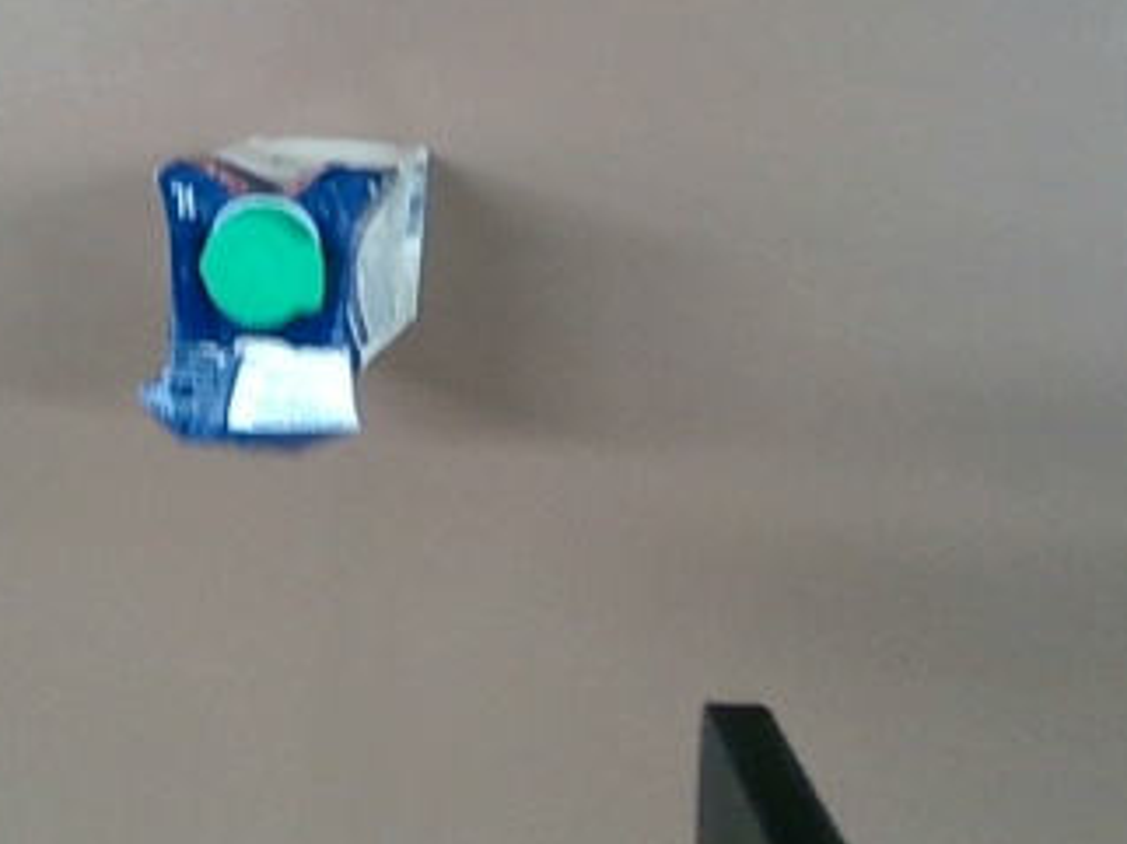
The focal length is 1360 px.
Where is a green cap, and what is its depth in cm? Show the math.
Pixel: (260, 257)
Edges: (242, 201), (283, 324)
Apparent span = √((283 − 242)² + (324 − 201)²) = 130 px
Real span ≈ 3.5 cm
Depth = focal length × real span ÷ apparent span = 1360 × 3.5 ÷ 130 = 36.6 cm
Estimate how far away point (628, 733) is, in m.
0.579
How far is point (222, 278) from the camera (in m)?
0.367
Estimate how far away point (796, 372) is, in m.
0.555
